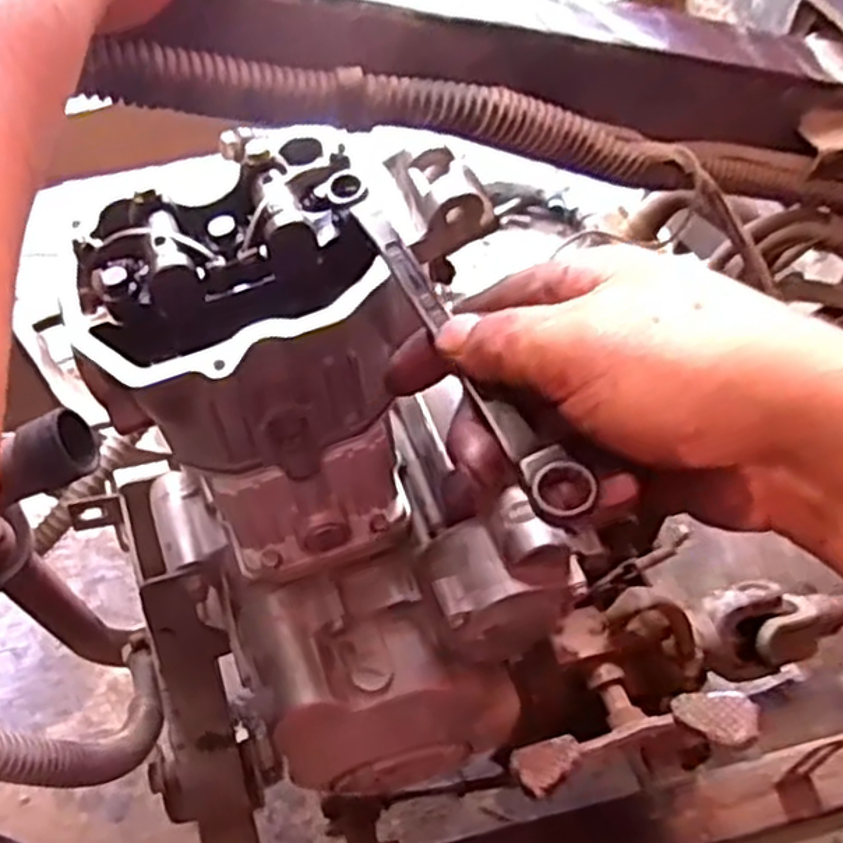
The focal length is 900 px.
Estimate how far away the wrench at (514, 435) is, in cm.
33.4
